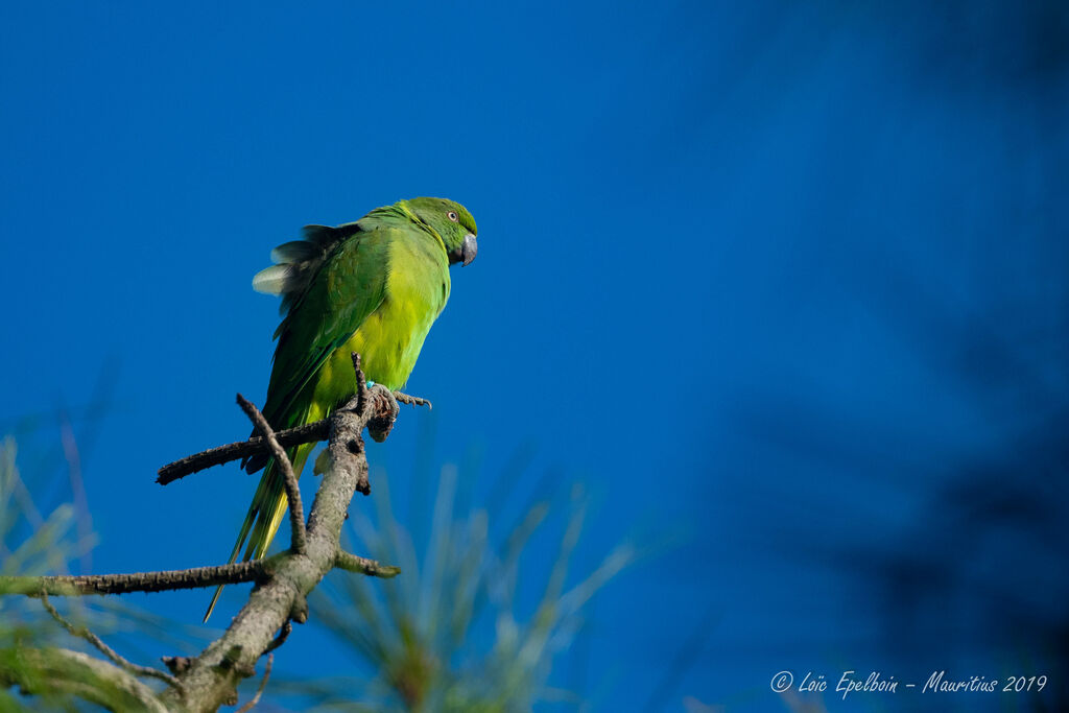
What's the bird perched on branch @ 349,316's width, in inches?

Roughly 5.1in.

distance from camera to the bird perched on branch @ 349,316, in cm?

The depth is 81.5cm.

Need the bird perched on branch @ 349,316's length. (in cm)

It's about 35.0cm long.

